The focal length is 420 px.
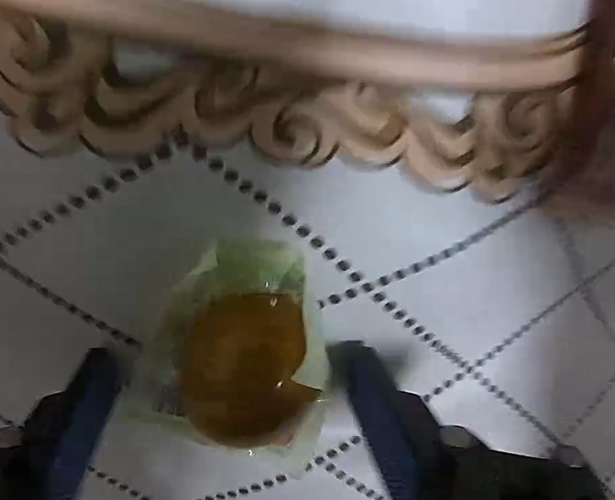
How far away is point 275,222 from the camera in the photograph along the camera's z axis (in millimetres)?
81

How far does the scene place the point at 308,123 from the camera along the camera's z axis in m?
0.072

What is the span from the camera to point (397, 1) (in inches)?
2.54

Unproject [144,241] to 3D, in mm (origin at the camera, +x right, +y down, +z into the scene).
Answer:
(-31, -2, 75)

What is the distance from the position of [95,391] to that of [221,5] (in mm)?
79

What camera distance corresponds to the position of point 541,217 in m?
0.092

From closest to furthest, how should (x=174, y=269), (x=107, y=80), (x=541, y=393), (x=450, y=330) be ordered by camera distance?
(x=107, y=80), (x=174, y=269), (x=450, y=330), (x=541, y=393)

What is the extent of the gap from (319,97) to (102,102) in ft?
0.124

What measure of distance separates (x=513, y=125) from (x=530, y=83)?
0.010 metres

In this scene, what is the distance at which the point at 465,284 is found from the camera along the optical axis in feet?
0.314

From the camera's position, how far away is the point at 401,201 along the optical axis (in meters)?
0.083

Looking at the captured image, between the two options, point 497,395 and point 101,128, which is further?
point 497,395

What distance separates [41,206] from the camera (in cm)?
6.7

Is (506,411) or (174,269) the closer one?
(174,269)

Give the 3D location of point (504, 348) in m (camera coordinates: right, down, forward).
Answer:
(0.058, 0.028, 0.109)

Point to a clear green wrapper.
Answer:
(246, 365)

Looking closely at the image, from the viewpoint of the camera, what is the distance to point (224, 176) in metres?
0.074

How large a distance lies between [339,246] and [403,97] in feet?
0.106
